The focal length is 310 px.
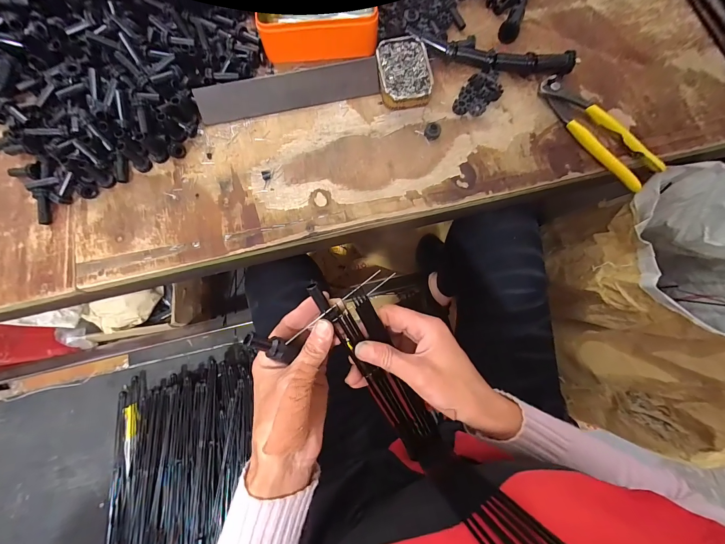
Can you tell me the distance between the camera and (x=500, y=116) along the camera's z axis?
38.1 centimetres

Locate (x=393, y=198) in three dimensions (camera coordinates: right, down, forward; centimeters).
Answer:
(3.6, -8.4, 36.0)

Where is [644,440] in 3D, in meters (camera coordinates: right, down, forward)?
(0.418, 0.250, 0.464)

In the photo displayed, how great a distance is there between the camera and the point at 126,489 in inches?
35.78

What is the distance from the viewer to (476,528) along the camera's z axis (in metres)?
0.21

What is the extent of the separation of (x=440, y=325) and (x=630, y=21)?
0.48 meters

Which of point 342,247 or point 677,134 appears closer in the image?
point 677,134

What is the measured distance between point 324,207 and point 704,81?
48.2cm

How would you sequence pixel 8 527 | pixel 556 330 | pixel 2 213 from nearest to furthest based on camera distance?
pixel 2 213, pixel 556 330, pixel 8 527

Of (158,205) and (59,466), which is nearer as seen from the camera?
(158,205)

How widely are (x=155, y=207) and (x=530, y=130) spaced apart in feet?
1.47

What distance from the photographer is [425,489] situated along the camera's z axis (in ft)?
0.99

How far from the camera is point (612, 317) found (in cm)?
41.3

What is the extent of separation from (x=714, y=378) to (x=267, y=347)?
0.46m

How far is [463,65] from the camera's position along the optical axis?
1.290 feet

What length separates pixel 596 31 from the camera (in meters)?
0.40

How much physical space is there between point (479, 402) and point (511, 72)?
1.282ft

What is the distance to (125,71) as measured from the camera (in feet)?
1.15

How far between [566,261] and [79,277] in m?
0.64

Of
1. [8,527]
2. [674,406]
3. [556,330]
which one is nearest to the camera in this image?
[674,406]

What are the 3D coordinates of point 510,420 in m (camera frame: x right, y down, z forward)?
(0.122, 0.122, 0.258)

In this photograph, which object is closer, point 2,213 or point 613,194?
point 2,213

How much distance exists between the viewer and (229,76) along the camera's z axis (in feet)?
1.24
